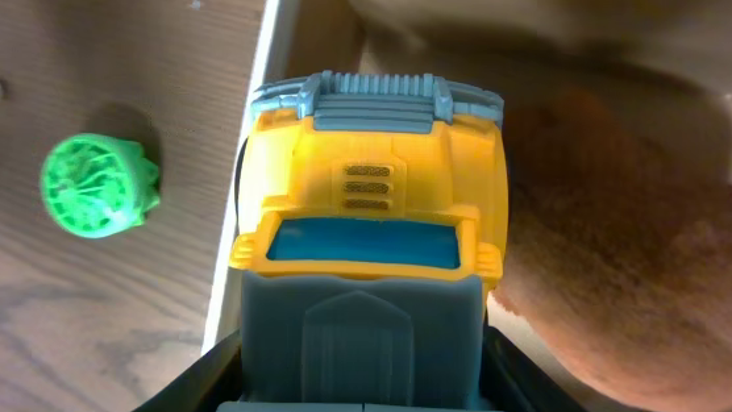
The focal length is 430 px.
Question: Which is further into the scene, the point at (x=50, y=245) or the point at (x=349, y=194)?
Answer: Probably the point at (x=50, y=245).

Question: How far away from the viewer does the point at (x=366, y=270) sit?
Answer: The camera is 0.068 metres from the point at (x=366, y=270).

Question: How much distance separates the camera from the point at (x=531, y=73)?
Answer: 0.190 metres from the camera.

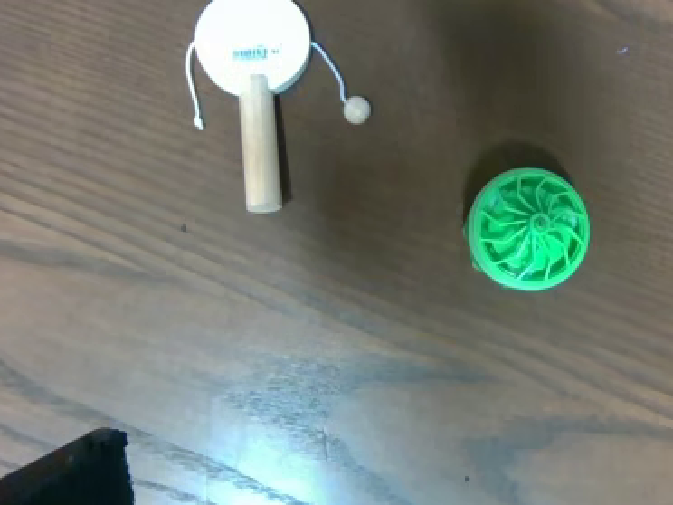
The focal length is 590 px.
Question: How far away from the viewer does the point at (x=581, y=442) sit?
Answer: The camera is 0.254 metres from the point at (x=581, y=442).

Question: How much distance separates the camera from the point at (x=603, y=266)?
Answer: 0.260 metres from the camera.

